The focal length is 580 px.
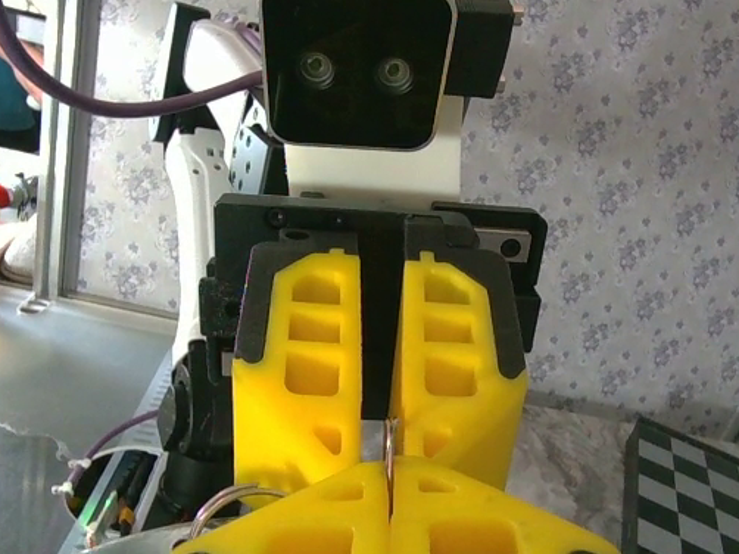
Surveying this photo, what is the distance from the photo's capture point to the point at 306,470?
0.101 m

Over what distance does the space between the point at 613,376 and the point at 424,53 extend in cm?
81.7

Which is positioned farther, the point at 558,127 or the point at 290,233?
the point at 558,127

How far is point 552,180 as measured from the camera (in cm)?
72.5

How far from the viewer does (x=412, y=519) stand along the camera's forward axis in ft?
0.234

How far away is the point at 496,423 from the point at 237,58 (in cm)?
36.9

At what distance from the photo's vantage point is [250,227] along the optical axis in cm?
15.7

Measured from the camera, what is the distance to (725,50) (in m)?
0.676

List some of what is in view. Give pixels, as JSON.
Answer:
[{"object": "keyring", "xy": [389, 445]}]

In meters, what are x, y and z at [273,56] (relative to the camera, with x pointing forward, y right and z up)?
(0.139, -0.023, 0.053)

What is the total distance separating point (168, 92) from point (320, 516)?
0.468 metres

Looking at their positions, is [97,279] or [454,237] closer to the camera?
[454,237]

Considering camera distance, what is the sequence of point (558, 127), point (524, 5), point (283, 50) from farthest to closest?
point (558, 127) → point (524, 5) → point (283, 50)

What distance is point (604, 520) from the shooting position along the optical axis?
0.593 m

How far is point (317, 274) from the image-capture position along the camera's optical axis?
135 millimetres

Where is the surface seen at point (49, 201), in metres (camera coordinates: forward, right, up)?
(0.681, -0.377, 0.090)

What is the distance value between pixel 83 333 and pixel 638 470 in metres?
0.645

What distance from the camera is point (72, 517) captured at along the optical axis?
1.464ft
